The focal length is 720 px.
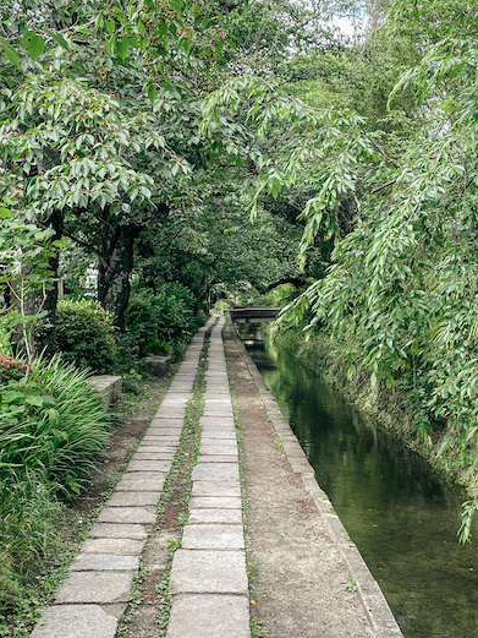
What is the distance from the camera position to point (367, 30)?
1240cm

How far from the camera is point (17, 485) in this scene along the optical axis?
15.2 feet

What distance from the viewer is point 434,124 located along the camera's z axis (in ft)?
16.1

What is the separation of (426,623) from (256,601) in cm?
149

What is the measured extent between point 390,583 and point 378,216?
9.65 ft

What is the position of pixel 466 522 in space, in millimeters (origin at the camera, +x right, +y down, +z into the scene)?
(1146, 1025, 3535)

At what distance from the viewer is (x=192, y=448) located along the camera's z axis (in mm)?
7956

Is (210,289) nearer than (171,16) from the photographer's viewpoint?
No

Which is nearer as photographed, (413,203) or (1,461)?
(413,203)

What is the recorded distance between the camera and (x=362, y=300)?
414 centimetres

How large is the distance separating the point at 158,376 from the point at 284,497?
764 centimetres

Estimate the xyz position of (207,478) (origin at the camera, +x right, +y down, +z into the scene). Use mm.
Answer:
(-297, 1497, 6646)

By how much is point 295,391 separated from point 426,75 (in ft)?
41.1

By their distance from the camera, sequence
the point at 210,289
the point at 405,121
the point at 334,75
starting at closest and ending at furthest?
the point at 405,121
the point at 334,75
the point at 210,289

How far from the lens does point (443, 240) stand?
13.2ft

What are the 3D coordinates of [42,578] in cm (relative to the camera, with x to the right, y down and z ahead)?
(-114, 151, 408)

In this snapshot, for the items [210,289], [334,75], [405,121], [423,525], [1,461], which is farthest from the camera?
[210,289]

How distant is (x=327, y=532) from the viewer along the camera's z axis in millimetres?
5336

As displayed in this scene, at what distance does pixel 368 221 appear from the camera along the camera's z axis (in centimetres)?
429

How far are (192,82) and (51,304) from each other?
2.80 meters

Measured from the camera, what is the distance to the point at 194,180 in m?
9.82

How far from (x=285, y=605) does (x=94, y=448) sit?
114 inches

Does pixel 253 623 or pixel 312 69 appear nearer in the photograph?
pixel 253 623
